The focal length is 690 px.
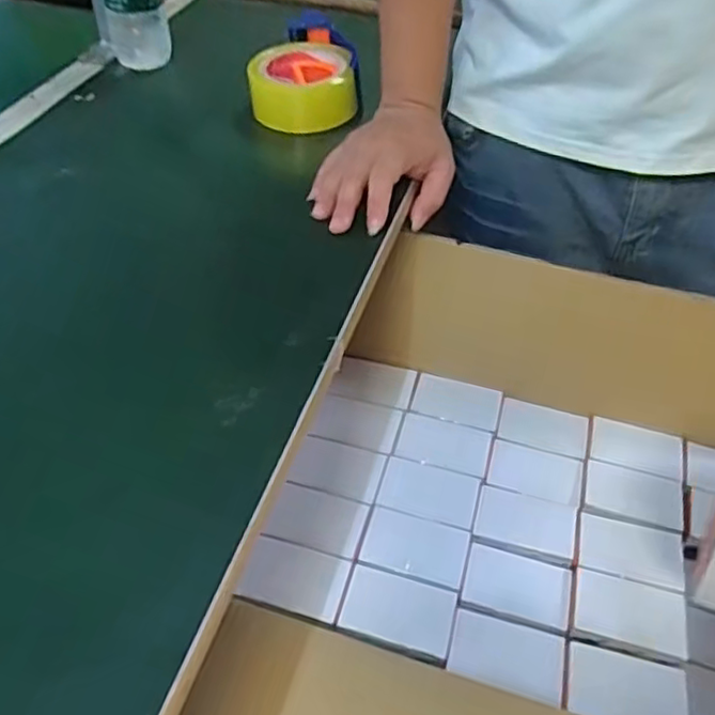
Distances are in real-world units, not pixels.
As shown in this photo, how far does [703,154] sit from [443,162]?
22.5 cm

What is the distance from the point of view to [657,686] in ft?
1.83

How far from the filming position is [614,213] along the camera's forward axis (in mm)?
671

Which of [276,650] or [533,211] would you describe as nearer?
[276,650]

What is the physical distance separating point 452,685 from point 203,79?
2.233ft

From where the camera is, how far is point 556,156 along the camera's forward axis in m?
0.65

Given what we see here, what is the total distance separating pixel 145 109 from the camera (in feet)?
2.42

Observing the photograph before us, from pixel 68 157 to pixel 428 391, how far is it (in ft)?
1.44

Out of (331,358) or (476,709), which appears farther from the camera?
(476,709)

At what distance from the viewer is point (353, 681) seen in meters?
0.56

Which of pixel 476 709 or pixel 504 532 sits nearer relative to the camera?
pixel 476 709

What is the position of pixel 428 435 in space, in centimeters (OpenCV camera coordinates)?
(7.6, 8.4, 73.6)

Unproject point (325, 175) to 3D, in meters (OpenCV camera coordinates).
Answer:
(-0.028, -0.159, 0.600)

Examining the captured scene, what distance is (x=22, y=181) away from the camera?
0.62 m

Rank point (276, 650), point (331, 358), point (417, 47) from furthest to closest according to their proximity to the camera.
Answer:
1. point (417, 47)
2. point (276, 650)
3. point (331, 358)

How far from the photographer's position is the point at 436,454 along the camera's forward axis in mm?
721

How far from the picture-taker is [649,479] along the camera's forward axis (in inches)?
27.77

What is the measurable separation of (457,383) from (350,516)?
21.5 cm

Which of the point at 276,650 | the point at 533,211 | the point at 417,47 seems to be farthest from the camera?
the point at 533,211

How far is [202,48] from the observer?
814 mm

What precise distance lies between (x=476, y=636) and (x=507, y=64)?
0.51 meters

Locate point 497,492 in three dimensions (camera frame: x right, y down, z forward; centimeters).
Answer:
(14.2, 13.6, 69.3)

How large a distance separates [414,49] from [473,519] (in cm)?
44.2
